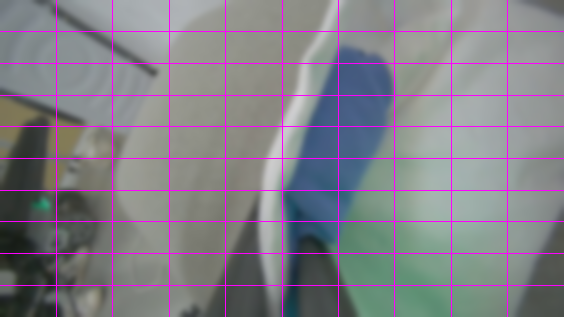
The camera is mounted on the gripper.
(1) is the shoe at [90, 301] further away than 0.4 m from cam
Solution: yes
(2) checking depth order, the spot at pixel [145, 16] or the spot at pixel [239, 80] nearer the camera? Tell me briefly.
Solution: The closer one is the spot at pixel [239, 80].
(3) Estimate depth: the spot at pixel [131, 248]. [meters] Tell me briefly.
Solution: The spot at pixel [131, 248] sits about 1.101 m away.
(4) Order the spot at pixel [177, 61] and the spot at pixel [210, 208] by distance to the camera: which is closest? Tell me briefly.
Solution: the spot at pixel [210, 208]
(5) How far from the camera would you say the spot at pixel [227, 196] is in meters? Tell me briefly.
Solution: About 0.228 m.
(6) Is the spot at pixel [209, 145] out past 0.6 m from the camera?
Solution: no
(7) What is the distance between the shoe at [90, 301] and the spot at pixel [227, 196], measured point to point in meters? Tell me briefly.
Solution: About 1.410 m apart.
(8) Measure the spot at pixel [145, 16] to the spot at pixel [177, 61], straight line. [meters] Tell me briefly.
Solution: approx 0.564 m
